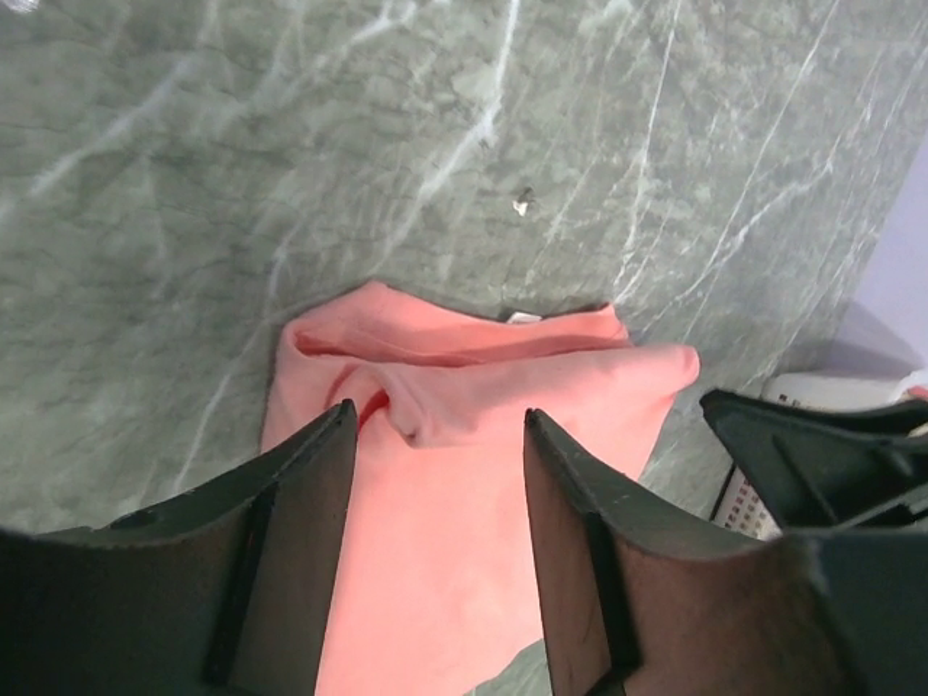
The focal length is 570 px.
lateral move to align with the pink cloth near (437, 593) (cm; count right as positive)	-0.6
